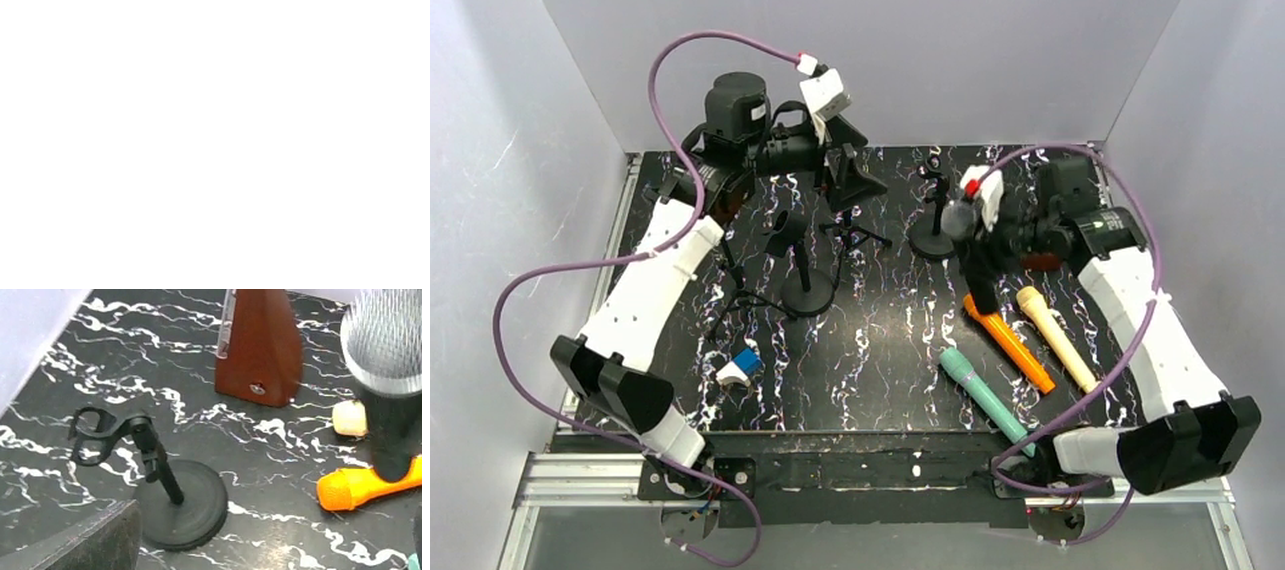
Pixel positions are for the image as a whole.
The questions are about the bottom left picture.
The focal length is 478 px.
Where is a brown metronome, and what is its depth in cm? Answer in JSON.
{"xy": [256, 330], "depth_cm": 56.0}
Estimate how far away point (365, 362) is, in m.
0.206
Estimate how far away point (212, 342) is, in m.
0.712
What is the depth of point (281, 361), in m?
0.599
